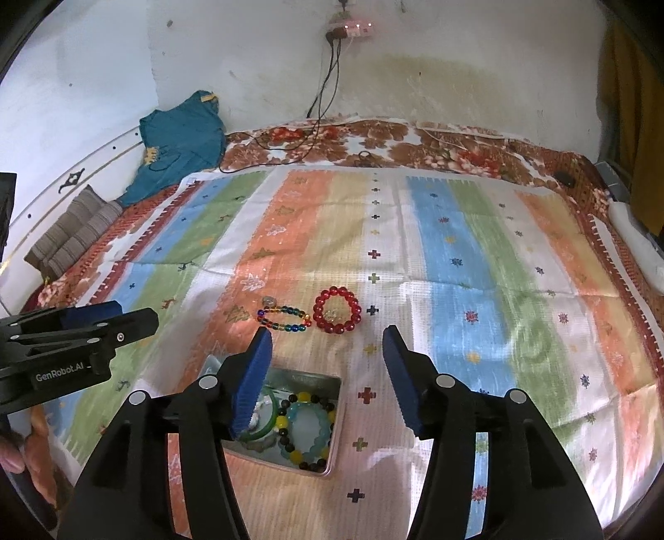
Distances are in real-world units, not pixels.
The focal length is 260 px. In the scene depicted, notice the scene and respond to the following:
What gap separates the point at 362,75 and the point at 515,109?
59.7 centimetres

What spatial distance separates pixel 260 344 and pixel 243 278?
12.14 inches

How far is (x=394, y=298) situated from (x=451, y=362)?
0.385 ft

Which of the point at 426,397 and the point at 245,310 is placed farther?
the point at 245,310

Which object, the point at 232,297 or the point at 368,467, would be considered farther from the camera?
the point at 232,297

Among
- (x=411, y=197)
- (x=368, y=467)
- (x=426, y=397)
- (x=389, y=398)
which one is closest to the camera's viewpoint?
(x=426, y=397)

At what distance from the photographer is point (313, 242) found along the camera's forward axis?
441mm

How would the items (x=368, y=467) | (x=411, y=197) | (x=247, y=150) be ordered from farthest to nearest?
(x=247, y=150) → (x=411, y=197) → (x=368, y=467)

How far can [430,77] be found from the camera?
2.153ft

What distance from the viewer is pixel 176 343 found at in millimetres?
298

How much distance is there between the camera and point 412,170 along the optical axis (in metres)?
0.650

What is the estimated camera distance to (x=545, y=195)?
0.539 m

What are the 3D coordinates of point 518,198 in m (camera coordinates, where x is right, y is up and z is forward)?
(0.508, 0.200, 0.538)

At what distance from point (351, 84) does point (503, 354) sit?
3.063 feet

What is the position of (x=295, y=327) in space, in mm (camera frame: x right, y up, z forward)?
(-46, -71, 321)

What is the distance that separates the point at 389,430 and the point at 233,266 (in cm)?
34.0

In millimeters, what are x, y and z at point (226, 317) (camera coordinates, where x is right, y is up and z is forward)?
(-148, -65, 335)

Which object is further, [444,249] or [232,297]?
[444,249]

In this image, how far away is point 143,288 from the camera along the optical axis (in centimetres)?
38.2

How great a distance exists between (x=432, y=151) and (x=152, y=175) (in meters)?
0.954

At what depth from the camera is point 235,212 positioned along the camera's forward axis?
0.528 m

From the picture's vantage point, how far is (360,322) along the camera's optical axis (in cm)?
31.8

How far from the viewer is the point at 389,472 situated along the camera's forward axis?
179 mm
